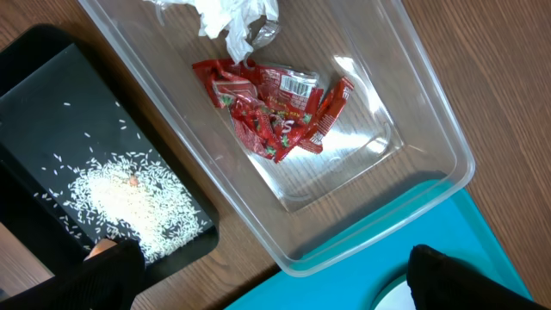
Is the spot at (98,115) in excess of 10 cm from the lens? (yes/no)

Yes

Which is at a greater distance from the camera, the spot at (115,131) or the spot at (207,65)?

spot at (115,131)

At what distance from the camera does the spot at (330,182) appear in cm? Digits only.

33.0

